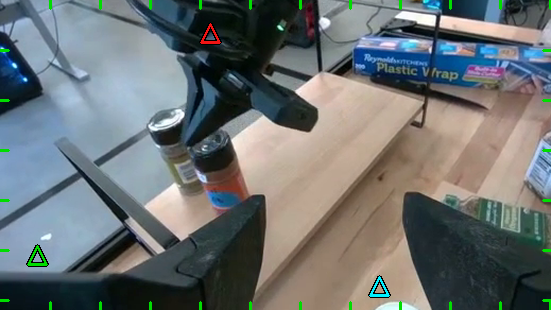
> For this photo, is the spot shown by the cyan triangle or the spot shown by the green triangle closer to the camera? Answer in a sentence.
Comparing the spot shown by the cyan triangle and the spot shown by the green triangle, the smaller distance from the camera belongs to the spot shown by the cyan triangle.
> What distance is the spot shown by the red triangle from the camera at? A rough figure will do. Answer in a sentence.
The z-distance from the camera to the spot shown by the red triangle is 10 inches.
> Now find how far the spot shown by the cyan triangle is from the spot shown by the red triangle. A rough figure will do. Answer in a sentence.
The distance of the spot shown by the red triangle from the spot shown by the cyan triangle is about 12 inches.
